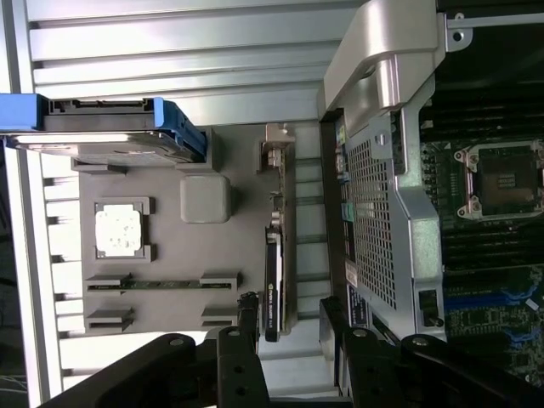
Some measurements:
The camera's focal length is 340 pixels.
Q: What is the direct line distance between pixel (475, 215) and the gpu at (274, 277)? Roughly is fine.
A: 21 centimeters
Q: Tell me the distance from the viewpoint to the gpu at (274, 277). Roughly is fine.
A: 27 centimeters
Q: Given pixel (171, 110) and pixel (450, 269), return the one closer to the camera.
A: pixel (171, 110)
